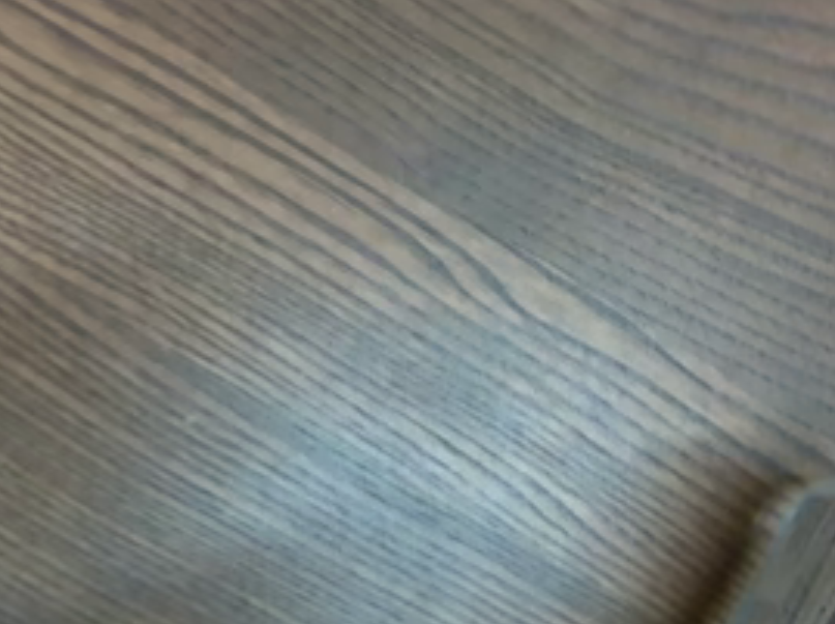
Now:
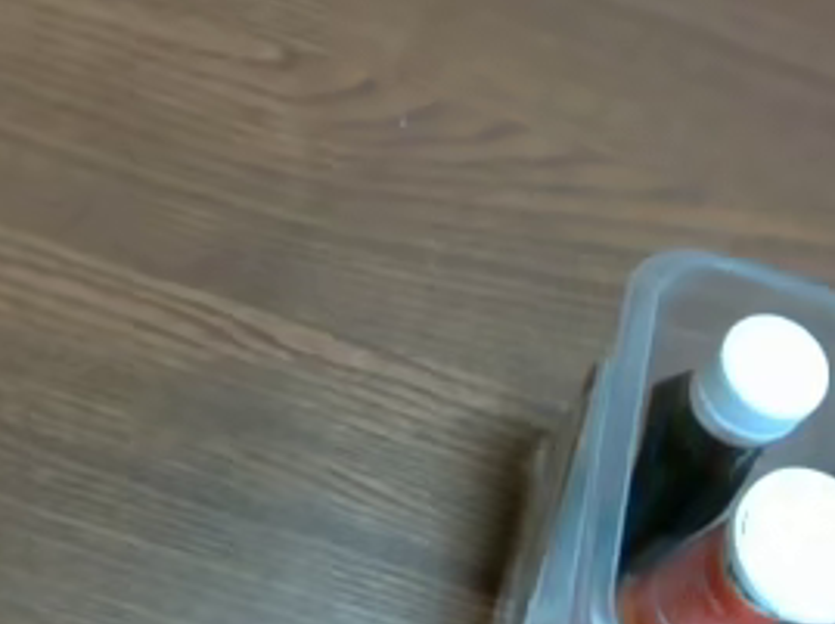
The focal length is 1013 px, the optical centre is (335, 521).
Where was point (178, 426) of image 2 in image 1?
[360, 387]
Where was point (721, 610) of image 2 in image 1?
out of view
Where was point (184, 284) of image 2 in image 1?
[408, 186]
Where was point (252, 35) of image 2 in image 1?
out of view
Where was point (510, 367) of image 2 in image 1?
[781, 383]
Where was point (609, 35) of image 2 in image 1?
out of view
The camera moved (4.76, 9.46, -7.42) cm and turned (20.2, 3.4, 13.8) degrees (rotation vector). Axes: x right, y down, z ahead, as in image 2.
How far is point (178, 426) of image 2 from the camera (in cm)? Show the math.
In image 1: (360, 387)
Lens distortion: small
With the camera's turn undone = (360, 387) rotated by (-20.2, -3.4, -13.8) degrees = (310, 750)
Disparity in y = 750 - 426 = 324 px
Pixels from centre = 750 - 521 = 229 px
Depth = (focal length · move down - pixels from centre · move ahead) / disparity = (1013 · 9.46 - 229 · (-7.42)) / 324 = (9582.98 - (-1699.18)) / 324 = 11282.16 / 324 = 34.8 cm
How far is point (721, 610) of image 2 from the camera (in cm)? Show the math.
In image 1: out of view, so can't triangulate
Depth ≈ 23.1 cm
